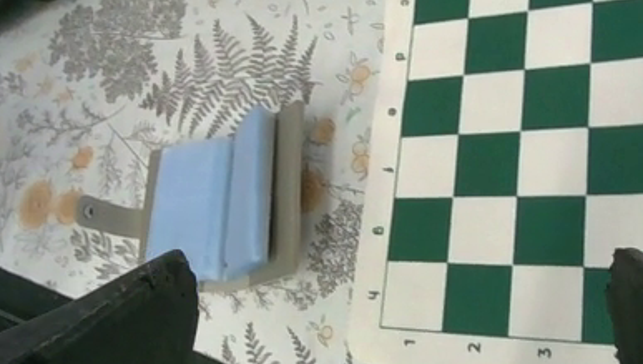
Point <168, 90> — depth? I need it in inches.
21.7 in

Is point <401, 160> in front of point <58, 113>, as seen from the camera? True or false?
true

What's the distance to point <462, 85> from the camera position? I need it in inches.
16.3 in

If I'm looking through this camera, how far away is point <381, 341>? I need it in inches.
15.6 in

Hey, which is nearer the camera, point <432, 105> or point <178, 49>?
point <432, 105>

